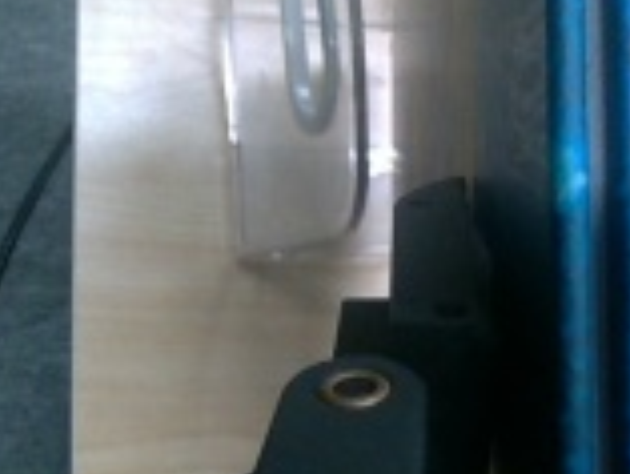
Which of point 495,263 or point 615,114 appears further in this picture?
point 495,263

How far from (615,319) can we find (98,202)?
0.30 meters

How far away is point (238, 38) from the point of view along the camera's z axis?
0.37 meters

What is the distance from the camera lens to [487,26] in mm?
97

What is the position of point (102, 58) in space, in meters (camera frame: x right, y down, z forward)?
(-0.081, -0.070, 0.353)

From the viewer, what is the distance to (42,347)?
948 mm

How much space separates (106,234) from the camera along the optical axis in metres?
0.35

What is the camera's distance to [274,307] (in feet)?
1.20

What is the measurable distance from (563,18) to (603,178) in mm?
14

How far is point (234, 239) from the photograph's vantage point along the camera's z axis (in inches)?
14.24

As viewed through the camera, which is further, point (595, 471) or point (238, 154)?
point (238, 154)

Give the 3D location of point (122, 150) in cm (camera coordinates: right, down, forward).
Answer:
(-7.4, -3.4, 35.3)

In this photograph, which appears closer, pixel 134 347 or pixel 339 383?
pixel 339 383

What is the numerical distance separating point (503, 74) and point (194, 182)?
0.28m

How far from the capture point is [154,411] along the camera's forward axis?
1.142ft

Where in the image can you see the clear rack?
[294, 78]

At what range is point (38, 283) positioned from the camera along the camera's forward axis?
0.95m

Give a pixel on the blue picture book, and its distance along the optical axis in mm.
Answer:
(591, 162), 69 mm
